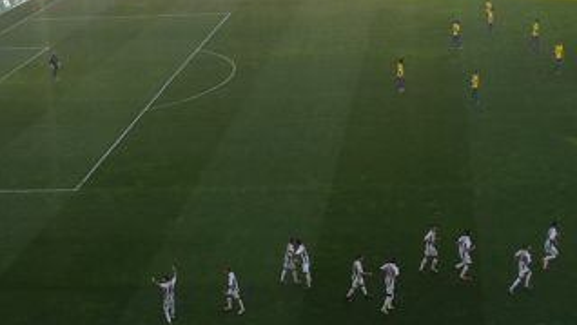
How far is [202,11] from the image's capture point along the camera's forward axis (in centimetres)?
4709

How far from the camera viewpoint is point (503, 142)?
1103 inches

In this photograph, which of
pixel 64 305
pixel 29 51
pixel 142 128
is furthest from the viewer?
pixel 29 51

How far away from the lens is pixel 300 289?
69.3 ft

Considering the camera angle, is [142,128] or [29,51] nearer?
[142,128]

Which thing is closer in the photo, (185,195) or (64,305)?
(64,305)

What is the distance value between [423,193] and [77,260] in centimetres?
824

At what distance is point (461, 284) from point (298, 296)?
3255 millimetres

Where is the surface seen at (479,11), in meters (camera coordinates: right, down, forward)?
(7.78, -6.11, 42.89)

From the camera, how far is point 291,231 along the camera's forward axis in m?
23.6

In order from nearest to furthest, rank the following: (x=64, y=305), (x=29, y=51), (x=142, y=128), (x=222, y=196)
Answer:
(x=64, y=305), (x=222, y=196), (x=142, y=128), (x=29, y=51)

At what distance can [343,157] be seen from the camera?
2790 centimetres

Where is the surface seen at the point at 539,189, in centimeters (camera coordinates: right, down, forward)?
(594, 65, 2478)

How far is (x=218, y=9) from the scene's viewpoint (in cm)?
4729

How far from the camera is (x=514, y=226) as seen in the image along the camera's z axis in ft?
75.1

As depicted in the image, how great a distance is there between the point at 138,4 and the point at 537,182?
2892 centimetres

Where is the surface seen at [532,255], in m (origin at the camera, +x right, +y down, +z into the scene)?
(5.02, 1.91, 21.53)

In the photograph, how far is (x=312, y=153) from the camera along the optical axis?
93.1ft

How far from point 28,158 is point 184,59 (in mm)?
10594

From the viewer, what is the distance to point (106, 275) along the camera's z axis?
2243cm

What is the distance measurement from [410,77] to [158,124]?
28.0 feet

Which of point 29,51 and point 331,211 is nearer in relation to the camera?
point 331,211

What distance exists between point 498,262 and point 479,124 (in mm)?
8776
